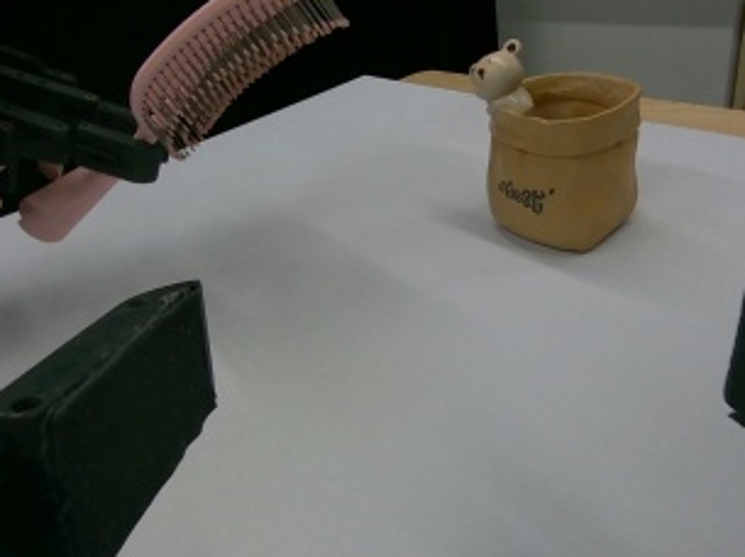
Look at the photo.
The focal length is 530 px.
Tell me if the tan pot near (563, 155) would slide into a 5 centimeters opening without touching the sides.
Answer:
Nope
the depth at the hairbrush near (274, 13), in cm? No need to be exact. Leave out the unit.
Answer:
24
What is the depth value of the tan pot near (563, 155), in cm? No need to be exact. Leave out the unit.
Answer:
26
